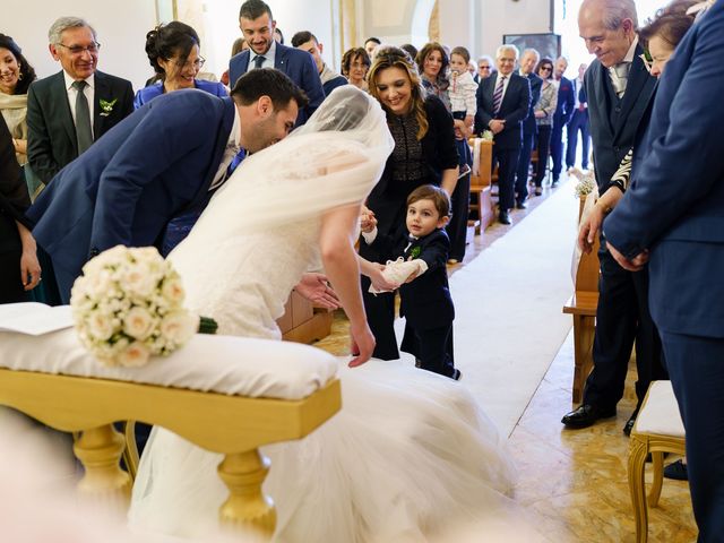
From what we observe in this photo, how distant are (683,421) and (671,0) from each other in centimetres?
135

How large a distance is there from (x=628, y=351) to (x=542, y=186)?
9.53m

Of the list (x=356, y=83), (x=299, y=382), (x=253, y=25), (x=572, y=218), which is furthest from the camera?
(x=572, y=218)

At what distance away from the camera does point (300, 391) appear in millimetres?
1324

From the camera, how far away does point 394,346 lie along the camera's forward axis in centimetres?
435

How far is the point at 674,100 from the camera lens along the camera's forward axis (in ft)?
7.16

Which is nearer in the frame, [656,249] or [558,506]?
[656,249]

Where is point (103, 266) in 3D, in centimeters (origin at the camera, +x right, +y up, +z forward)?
(-42, 1, 141)

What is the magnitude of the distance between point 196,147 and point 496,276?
4.44 meters

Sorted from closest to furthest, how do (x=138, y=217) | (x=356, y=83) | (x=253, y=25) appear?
(x=138, y=217), (x=253, y=25), (x=356, y=83)

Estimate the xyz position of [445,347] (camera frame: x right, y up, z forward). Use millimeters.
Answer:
(389, -357, 4102)

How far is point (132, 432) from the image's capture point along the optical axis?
2.39m

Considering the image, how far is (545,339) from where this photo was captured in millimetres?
5289

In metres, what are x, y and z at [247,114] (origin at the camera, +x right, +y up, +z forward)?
(-0.37, 0.50, 2.82)

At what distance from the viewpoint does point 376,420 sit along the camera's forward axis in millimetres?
2385

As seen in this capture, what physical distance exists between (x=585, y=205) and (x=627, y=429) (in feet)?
4.52

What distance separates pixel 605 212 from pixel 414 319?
1.08 m

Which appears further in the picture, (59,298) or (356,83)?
(356,83)

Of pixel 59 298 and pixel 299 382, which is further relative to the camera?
pixel 59 298

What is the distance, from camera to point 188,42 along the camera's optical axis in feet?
12.6

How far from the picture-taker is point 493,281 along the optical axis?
6.84 metres

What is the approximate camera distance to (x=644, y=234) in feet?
7.58

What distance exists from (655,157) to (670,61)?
0.27 metres
